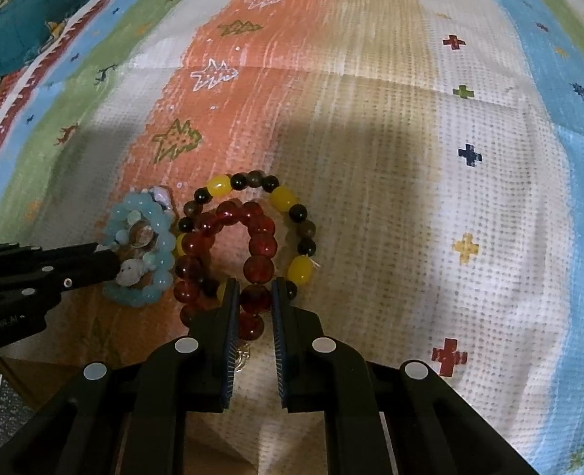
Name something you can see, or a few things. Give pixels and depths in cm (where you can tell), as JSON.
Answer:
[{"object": "teal cushion", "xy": [34, 7]}, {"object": "dark red bracelet", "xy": [261, 243]}, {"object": "blue bracelet", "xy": [163, 240]}, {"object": "patterned cloth", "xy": [478, 119], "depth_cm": 15.8}, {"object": "yellow-and-dark bracelet", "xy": [283, 197]}]

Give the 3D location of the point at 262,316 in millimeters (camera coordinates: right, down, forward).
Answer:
(-14, 38, 139)

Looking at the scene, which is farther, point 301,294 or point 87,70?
point 87,70

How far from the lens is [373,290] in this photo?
141 millimetres

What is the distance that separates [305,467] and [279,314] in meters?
0.09

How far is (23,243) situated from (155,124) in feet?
0.53

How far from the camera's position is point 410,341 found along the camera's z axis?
0.13m

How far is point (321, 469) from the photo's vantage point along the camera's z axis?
11.3 cm

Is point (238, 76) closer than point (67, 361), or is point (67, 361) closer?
point (67, 361)

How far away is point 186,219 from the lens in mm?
162

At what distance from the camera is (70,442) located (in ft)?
0.12

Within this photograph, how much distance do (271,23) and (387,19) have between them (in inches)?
4.15

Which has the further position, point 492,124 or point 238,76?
point 238,76

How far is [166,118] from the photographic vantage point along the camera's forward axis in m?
0.20

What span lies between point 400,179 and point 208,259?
0.373ft

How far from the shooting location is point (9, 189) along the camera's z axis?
20.8cm

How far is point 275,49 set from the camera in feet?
0.67

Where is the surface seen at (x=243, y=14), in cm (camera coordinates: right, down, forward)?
(-4.2, -21.7, 22.9)
